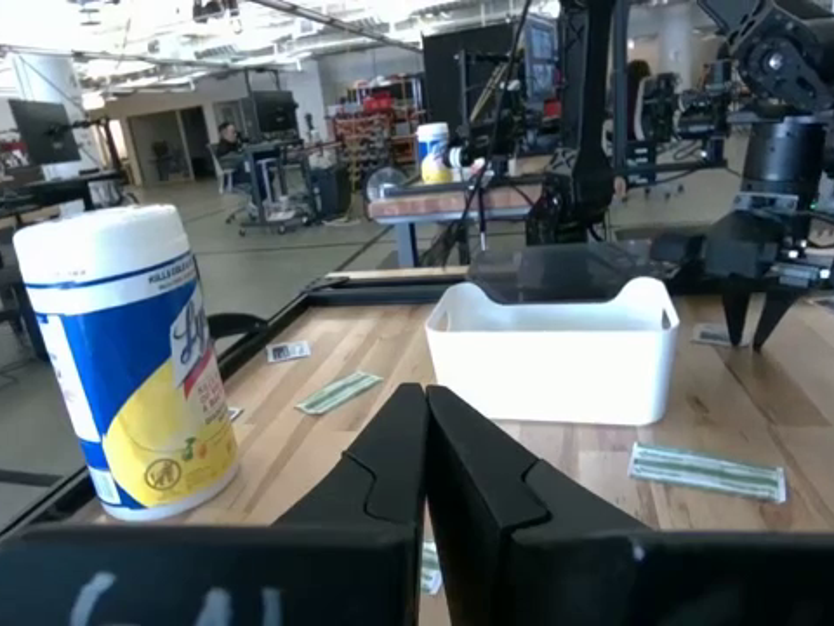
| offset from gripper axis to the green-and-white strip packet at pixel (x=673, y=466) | right by 0.186 m / down by 0.168 m |
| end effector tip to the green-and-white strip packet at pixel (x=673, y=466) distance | 0.337 m |
